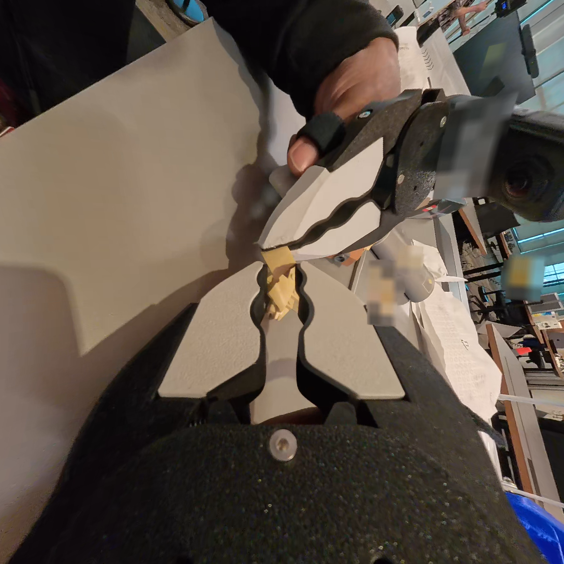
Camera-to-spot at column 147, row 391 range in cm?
About 6.3 cm
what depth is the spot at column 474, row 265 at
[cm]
About 491.7 cm
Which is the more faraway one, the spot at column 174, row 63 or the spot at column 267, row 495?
The spot at column 174, row 63
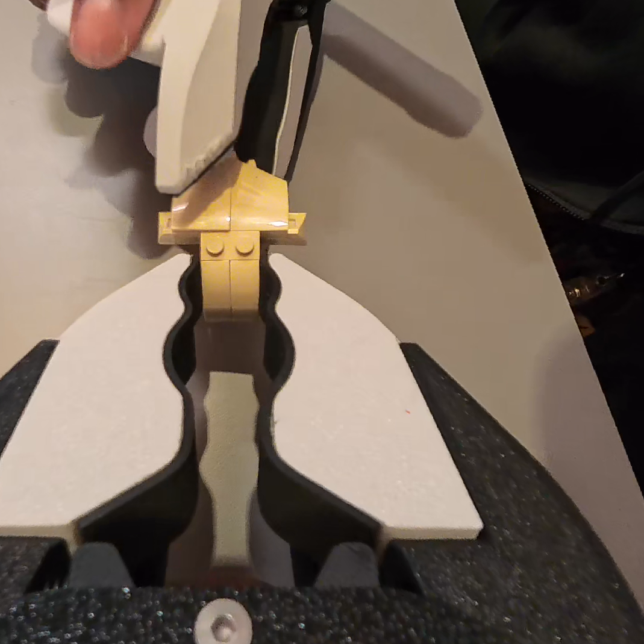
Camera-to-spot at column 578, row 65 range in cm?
About 25.6 cm
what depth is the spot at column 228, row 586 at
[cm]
About 15.2 cm
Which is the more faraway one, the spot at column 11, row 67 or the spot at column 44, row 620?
The spot at column 11, row 67
